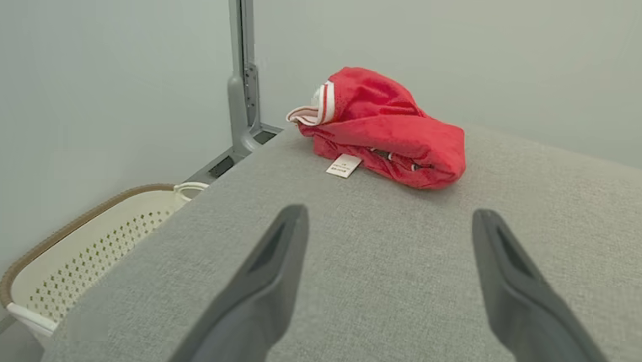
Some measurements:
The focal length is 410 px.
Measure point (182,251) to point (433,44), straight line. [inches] 28.0
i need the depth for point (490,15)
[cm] 78.0
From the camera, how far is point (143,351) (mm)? 271
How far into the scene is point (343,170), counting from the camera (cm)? 41.9
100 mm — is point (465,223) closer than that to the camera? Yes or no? no
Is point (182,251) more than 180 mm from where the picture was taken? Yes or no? yes
